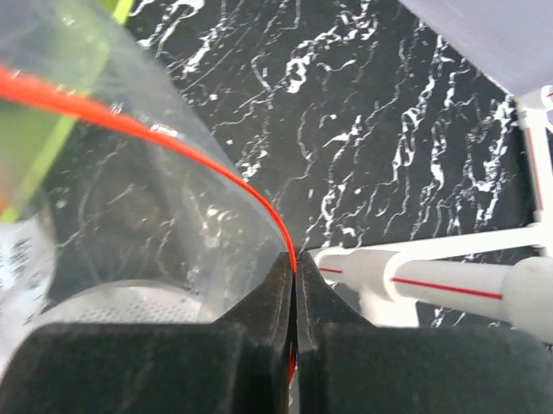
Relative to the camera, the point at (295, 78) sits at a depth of 42cm.
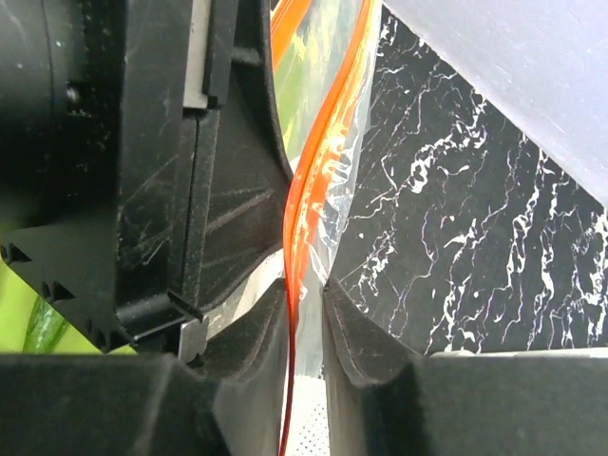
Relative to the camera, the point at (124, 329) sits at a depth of 7cm.
